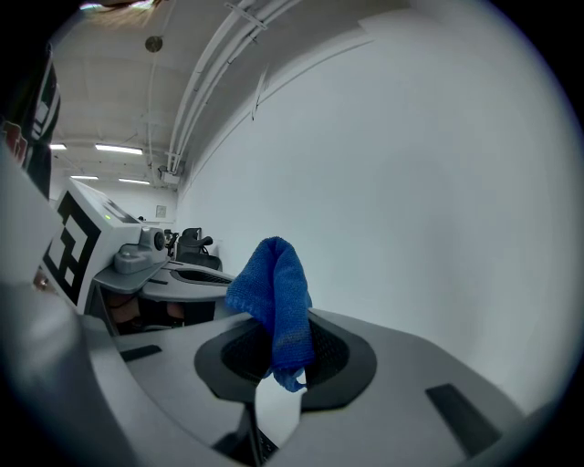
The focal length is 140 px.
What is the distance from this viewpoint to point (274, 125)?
630 mm

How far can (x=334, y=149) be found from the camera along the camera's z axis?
41.3 cm

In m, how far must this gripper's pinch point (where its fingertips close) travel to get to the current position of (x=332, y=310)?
0.389

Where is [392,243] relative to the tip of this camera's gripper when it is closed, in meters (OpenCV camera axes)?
(0.272, -0.038, 0.200)

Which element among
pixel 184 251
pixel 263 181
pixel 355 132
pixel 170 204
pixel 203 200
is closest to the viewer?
pixel 355 132

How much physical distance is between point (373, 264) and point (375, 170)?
26.5 cm

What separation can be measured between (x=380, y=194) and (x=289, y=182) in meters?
0.349

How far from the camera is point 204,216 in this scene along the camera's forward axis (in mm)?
1365

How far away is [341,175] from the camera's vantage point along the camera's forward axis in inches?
15.75

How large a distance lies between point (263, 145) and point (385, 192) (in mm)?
686

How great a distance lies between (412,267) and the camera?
0.886 feet

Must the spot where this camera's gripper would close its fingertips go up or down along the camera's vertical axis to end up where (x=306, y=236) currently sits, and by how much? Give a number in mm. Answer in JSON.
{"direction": "up", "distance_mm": 59}

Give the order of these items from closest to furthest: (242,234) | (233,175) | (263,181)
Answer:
1. (263,181)
2. (242,234)
3. (233,175)

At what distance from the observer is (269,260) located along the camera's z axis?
0.106 metres

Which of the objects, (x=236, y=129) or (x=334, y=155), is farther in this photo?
(x=236, y=129)

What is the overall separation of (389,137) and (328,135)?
0.216 m

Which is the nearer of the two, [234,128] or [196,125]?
[234,128]

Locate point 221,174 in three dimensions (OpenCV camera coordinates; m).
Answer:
(-0.620, -0.573, 1.096)

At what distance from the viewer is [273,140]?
63.1cm

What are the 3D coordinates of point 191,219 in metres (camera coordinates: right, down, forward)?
(-1.587, -0.305, 1.917)

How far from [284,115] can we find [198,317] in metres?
0.866

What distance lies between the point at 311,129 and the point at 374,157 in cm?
30.1

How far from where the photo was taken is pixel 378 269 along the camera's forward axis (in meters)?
0.330

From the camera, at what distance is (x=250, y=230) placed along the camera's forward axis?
0.736 meters

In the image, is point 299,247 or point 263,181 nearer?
point 299,247

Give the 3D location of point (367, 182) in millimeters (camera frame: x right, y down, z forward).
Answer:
(221, -159, 349)

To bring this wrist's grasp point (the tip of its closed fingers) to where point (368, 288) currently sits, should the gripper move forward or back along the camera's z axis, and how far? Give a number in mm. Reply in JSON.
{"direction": "forward", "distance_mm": 239}
